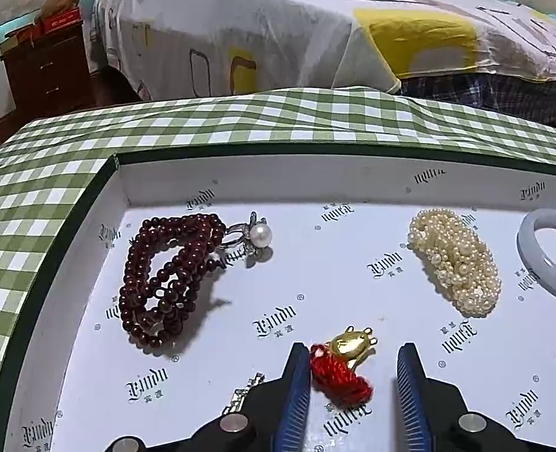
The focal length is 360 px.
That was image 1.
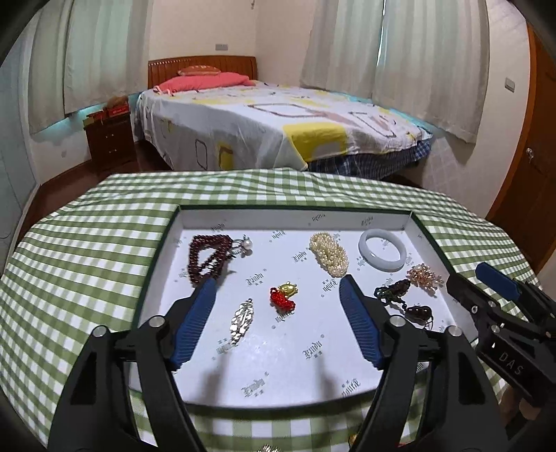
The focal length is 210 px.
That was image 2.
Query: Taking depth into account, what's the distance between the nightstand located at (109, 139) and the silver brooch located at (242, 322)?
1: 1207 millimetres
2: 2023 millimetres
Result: 2: 2023 millimetres
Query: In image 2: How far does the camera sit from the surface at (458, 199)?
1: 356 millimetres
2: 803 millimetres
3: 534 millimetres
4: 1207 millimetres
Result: 4: 1207 millimetres
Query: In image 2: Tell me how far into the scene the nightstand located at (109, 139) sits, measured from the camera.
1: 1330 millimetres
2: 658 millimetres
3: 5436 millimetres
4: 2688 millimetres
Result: 1: 1330 millimetres
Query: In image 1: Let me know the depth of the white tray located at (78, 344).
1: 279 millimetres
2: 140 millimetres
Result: 2: 140 millimetres
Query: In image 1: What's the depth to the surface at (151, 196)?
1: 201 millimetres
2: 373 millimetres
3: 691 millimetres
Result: 1: 201 millimetres
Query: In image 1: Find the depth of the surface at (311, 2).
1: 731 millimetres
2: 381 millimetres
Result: 2: 381 millimetres
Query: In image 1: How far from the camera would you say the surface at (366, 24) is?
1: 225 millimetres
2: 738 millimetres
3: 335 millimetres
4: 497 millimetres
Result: 3: 335 millimetres
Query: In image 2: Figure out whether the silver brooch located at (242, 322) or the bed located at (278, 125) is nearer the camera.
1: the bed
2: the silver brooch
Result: 2: the silver brooch
